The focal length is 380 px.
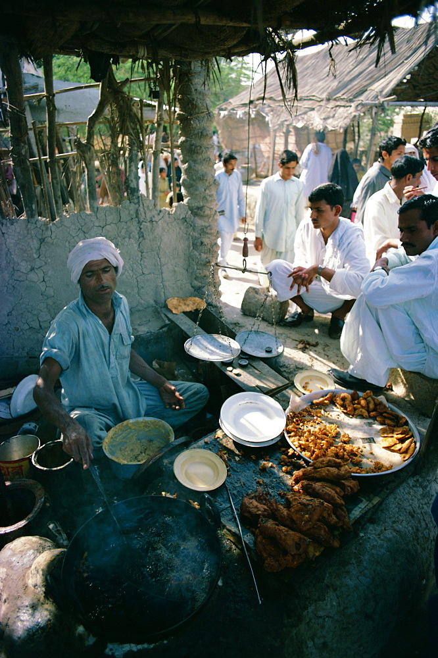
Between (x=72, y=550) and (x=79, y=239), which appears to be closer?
(x=72, y=550)

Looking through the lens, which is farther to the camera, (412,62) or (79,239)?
(412,62)

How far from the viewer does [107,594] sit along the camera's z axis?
6.37 ft

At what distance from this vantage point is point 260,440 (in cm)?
290

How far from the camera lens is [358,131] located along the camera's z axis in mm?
13414

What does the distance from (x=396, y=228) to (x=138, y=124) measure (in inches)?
144

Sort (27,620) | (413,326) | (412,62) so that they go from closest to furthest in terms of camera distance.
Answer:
(27,620), (413,326), (412,62)

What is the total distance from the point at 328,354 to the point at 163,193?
33.1 feet

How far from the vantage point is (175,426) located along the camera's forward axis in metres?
3.76

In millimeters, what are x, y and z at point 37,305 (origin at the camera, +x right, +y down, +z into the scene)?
(-2048, -263, 4297)

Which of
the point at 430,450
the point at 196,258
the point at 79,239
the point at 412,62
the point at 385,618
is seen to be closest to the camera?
the point at 385,618

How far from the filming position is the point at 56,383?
4.30 meters

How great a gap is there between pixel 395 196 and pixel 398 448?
3671mm

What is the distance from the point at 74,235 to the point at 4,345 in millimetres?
1488

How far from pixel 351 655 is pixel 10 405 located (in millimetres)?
3514

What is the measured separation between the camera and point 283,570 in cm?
210

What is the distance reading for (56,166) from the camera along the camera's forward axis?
4.35 metres

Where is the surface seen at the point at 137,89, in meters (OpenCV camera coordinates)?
(-3.72, -10.96, 17.48)

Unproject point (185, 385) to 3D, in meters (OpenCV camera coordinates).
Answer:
(-0.34, 0.56, 3.78)

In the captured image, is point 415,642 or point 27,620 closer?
point 27,620

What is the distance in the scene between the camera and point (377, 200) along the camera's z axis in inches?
208

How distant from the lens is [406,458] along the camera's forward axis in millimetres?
2779

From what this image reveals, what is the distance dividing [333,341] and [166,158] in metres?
10.5
